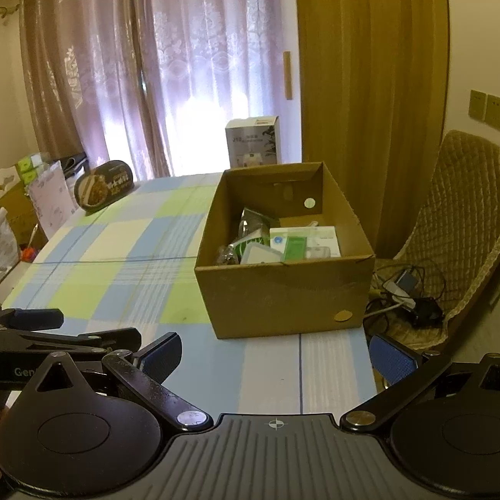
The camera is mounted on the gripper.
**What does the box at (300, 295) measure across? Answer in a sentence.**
From the image, the width of the box at (300, 295) is estimated at 0.219 metres.

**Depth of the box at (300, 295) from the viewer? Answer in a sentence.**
Along the camera's viewing axis, the box at (300, 295) is 0.350 metres out.

